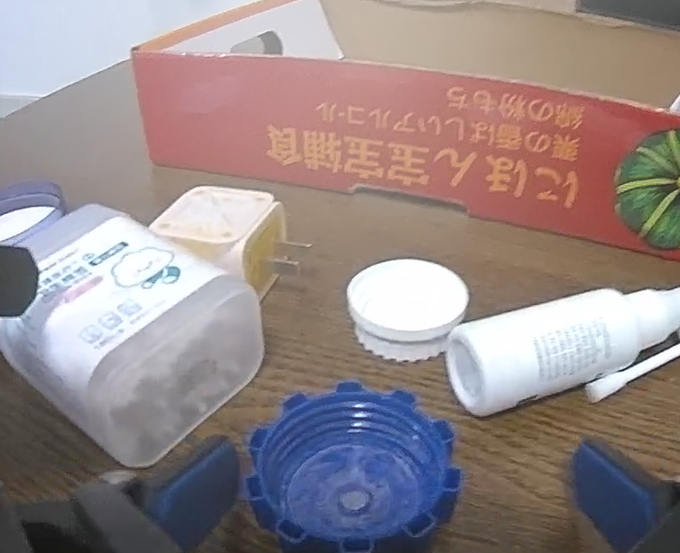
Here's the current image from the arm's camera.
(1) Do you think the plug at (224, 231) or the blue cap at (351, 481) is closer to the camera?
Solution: the blue cap
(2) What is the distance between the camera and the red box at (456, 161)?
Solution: 0.273 meters
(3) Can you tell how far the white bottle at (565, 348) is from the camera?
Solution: 0.174 meters
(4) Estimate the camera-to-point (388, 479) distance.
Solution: 0.137 meters
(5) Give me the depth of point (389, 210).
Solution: 0.295 meters
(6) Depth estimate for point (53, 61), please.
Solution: 0.994 meters
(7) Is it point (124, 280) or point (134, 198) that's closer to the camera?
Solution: point (124, 280)
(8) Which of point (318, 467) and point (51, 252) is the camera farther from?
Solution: point (51, 252)
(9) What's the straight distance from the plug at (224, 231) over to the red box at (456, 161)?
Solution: 0.113 meters
